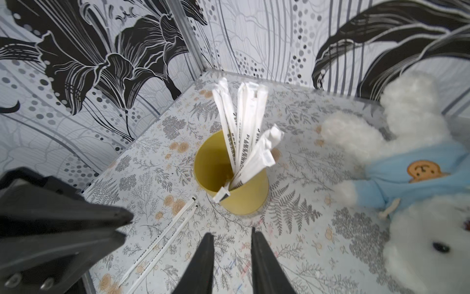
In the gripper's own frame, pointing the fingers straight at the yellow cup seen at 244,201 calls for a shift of 17 millimeters to the right and 102 millimeters down.
